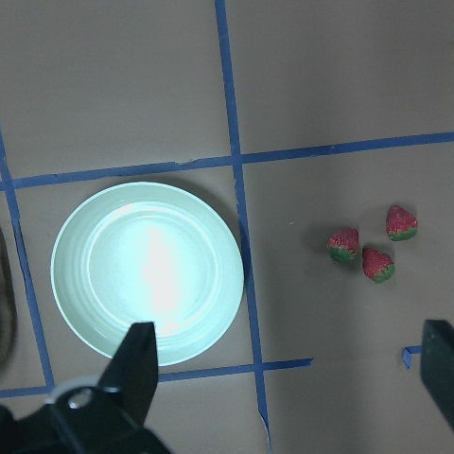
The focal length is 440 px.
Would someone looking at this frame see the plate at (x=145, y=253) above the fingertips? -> yes
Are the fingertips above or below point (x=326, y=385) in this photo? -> above
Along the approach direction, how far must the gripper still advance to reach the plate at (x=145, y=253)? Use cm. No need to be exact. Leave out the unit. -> 30
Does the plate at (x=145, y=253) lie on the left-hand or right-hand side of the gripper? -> left
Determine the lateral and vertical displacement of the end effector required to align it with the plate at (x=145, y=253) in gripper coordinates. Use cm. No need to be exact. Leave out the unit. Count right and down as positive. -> -14, 5
